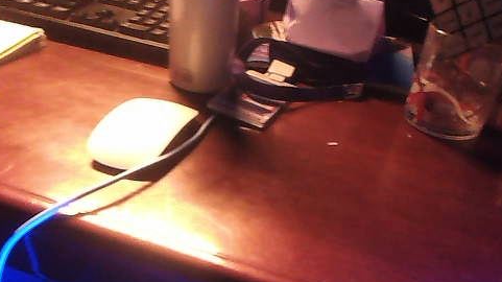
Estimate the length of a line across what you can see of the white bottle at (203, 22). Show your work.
Physical span ≈ 6.2 cm
Edge pixels: (170, 22), (237, 22)
Apparent span = 237 − 170 = 67 px
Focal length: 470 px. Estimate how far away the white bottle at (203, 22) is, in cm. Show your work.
Depth = focal length × physical span / apparent span = 470 × 6.2 / 67 = 43.5 cm
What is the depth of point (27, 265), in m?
0.333
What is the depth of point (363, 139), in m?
0.431
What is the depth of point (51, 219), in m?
0.307
